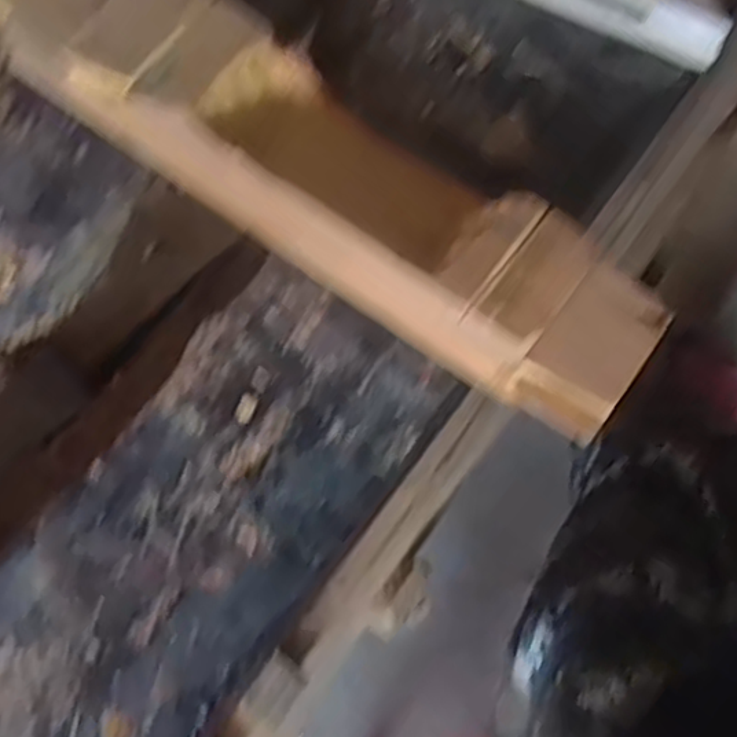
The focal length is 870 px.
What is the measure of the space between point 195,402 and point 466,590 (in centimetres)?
67.8

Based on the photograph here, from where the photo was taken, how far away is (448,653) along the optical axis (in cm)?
104.1

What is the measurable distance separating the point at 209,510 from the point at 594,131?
0.33 metres

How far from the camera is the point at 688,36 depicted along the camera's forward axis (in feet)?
1.73

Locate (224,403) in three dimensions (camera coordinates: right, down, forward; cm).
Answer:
(-7.6, 1.9, 46.2)

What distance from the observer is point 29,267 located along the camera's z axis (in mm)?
506

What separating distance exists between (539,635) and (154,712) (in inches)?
8.23

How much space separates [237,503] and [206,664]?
0.263ft

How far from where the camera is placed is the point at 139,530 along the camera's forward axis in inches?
17.47

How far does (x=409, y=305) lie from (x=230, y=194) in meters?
0.12

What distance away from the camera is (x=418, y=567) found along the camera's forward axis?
24.43 inches

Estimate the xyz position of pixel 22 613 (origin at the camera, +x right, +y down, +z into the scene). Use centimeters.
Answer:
(-16.9, 12.0, 43.1)

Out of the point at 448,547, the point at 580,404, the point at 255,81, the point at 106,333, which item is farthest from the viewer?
the point at 448,547

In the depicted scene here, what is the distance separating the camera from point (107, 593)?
1.429 ft

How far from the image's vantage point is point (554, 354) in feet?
1.43

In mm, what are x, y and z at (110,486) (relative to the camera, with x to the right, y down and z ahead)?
(-132, 60, 449)

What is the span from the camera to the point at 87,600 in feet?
1.42

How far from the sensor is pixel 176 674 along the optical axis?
16.45 inches

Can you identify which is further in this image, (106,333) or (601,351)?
(106,333)

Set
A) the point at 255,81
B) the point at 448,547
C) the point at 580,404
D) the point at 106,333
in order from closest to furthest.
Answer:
the point at 580,404
the point at 255,81
the point at 106,333
the point at 448,547

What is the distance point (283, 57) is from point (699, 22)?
248 mm
